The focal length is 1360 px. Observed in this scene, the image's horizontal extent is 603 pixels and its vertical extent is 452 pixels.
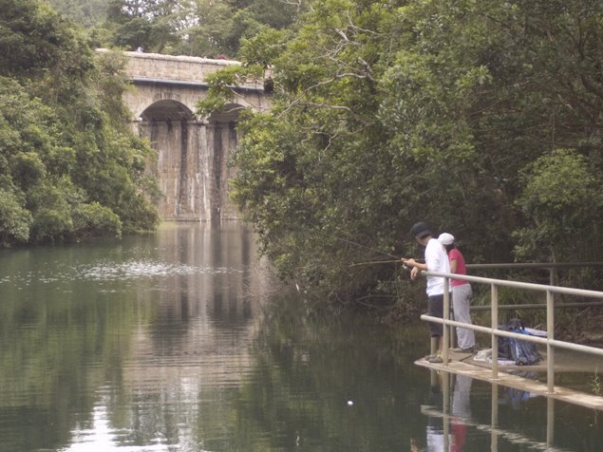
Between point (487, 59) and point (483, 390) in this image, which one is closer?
point (483, 390)

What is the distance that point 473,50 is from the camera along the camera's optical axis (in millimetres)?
16200

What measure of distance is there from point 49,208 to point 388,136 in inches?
1210

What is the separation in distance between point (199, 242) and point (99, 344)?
33.0 m

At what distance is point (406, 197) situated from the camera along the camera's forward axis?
19.5 meters

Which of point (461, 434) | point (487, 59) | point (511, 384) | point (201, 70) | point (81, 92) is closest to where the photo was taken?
point (461, 434)

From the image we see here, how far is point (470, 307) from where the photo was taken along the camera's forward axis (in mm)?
14957

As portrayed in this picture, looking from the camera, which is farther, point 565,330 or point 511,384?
point 565,330

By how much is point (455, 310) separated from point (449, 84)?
9.41ft

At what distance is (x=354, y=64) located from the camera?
67.9 feet

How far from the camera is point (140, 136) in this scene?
6804cm

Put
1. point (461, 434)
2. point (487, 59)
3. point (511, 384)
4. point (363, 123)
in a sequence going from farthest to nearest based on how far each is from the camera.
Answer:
point (363, 123)
point (487, 59)
point (511, 384)
point (461, 434)

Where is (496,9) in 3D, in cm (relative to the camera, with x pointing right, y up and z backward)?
(223, 249, -1572)

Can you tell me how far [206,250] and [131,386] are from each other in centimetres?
3094

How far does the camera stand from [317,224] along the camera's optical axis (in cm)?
2252

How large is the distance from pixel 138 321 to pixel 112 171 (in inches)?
1338

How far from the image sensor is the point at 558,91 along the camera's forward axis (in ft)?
52.3

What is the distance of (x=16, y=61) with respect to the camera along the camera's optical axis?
174 feet

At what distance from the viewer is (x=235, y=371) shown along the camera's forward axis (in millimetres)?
15498

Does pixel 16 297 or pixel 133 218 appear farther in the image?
pixel 133 218

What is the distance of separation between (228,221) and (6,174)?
31673 millimetres

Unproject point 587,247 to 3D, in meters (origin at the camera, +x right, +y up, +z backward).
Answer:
(3.70, -0.28, -17.87)

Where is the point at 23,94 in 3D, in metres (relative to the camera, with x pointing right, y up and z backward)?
(-10.22, 4.83, -49.70)
